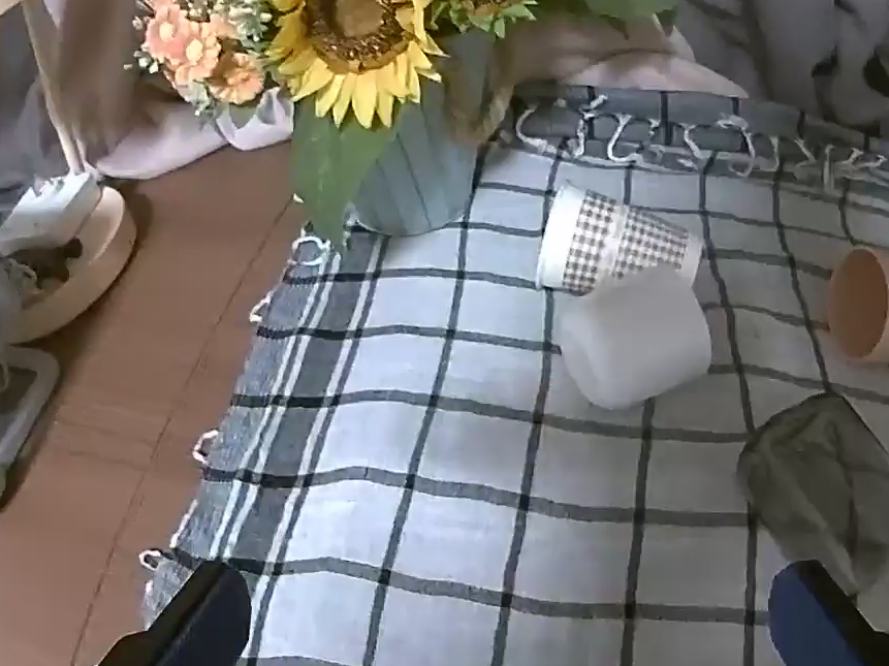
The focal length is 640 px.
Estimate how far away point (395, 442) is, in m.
0.347
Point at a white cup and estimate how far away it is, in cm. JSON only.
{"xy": [633, 340], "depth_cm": 32.0}
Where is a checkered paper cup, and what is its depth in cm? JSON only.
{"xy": [594, 242], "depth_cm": 36.7}
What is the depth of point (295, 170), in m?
0.350
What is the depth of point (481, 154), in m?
0.508
